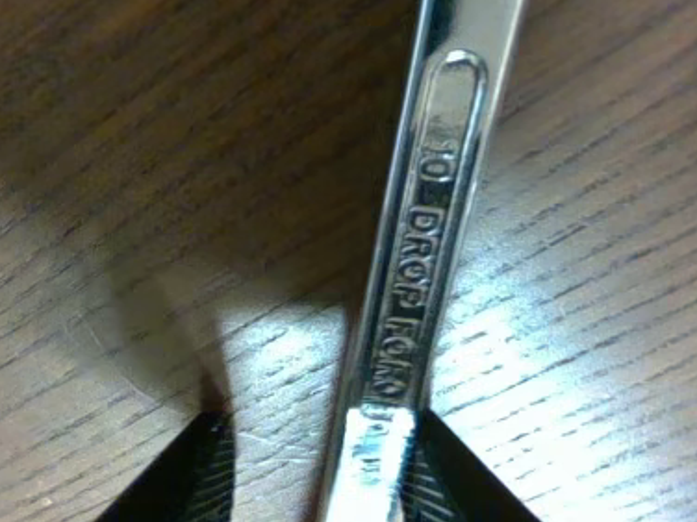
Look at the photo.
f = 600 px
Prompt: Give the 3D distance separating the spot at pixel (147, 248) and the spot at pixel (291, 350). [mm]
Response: Around 25 mm.

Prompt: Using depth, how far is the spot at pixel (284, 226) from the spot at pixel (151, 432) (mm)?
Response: Around 43 mm.

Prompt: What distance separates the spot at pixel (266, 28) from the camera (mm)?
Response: Around 64 mm.

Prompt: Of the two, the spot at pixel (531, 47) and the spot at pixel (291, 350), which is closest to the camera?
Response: The spot at pixel (531, 47).

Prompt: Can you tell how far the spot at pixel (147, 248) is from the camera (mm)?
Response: Around 77 mm.

